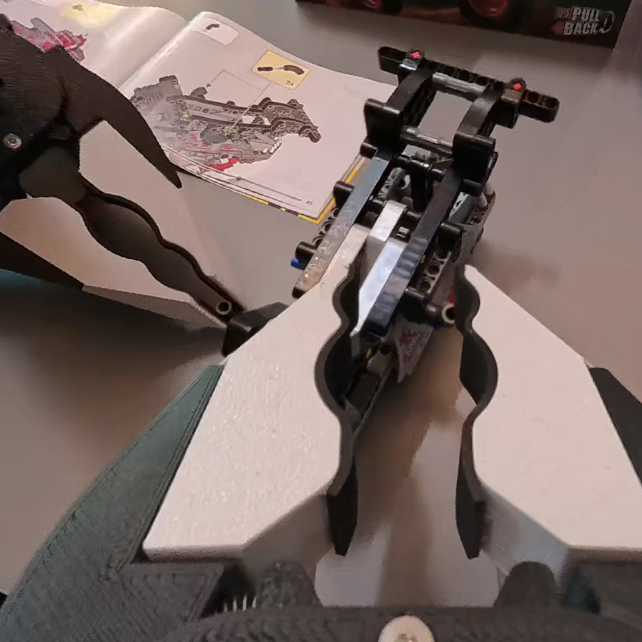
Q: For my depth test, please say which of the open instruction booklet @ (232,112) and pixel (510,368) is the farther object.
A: The open instruction booklet @ (232,112)
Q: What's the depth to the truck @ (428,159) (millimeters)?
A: Approximately 200 mm
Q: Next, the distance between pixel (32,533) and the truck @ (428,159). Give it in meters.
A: Approximately 0.237 m
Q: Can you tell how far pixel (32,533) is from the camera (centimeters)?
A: Approximately 23.9 cm
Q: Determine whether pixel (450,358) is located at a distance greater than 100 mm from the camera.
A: Yep
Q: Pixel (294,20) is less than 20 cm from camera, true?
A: Nope
